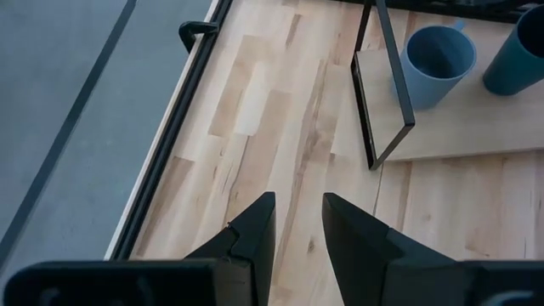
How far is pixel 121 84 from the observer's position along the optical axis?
1.582m

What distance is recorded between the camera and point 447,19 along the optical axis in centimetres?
51.9

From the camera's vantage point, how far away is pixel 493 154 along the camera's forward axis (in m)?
0.434

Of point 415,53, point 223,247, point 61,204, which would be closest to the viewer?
point 223,247

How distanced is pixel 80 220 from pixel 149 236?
1199 mm

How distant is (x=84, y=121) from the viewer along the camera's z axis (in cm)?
153.1

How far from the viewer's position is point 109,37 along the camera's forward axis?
1696 millimetres

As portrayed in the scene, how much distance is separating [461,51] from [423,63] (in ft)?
0.193

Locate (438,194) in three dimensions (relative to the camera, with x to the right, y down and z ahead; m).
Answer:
(0.254, 0.060, 0.424)

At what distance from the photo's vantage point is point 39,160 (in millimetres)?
1488

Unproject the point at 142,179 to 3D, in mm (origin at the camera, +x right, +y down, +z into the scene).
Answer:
(-225, 41, 467)

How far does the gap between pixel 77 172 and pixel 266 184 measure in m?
1.420

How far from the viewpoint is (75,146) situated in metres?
1.490

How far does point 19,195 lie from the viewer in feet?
4.714

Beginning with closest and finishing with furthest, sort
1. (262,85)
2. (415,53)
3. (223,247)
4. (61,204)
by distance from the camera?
(223,247) → (415,53) → (262,85) → (61,204)

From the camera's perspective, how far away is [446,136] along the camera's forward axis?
0.405 m

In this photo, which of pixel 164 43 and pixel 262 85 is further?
pixel 164 43

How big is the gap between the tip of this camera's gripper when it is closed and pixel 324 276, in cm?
34.3

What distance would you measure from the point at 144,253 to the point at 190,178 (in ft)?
0.463

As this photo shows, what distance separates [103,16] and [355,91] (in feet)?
6.373

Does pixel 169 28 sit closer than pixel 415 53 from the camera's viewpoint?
No

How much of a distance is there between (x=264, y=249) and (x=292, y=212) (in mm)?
372

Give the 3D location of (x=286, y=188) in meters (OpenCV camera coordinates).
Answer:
(0.019, 0.053, 0.452)

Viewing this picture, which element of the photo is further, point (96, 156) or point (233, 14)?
point (96, 156)

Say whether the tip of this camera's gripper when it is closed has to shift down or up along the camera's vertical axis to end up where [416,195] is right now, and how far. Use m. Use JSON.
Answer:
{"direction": "down", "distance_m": 0.043}

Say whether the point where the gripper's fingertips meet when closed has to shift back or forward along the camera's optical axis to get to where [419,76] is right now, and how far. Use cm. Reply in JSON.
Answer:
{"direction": "forward", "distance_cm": 23.7}

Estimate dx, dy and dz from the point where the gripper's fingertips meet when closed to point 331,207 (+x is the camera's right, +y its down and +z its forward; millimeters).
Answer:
(9, -2, -18)
